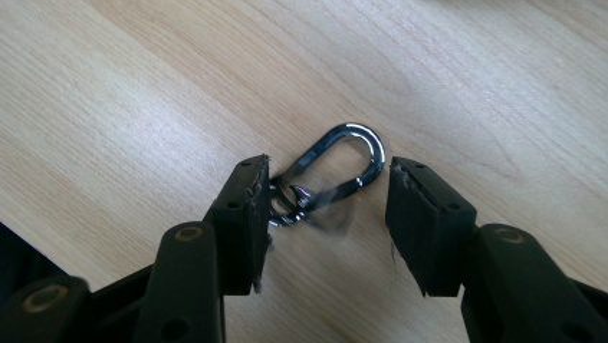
How far away does the clip at (x=338, y=174) sit from the point where this was shot?
roughly 0.114 metres

How far away does pixel (x=418, y=73) sit from the point where this was shot?
roughly 0.110 metres

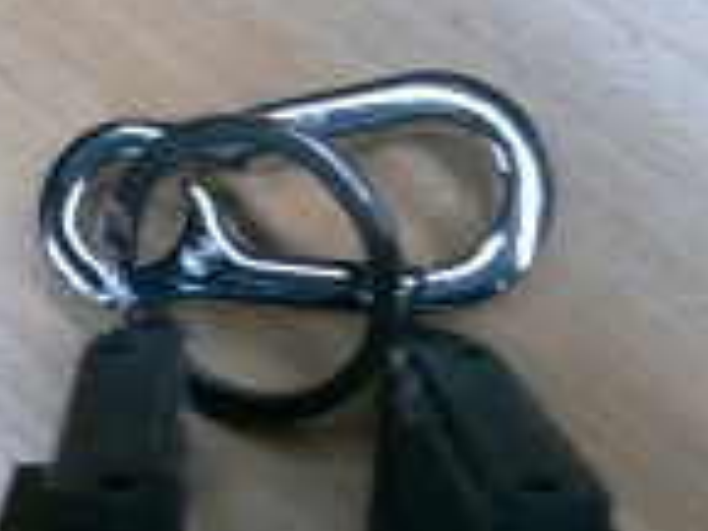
How far away does pixel (x=558, y=238) sit from the point where this was shot?
roughly 0.112 metres

How far away does pixel (x=592, y=336) sit from the point where this was shot?
roughly 0.112 metres

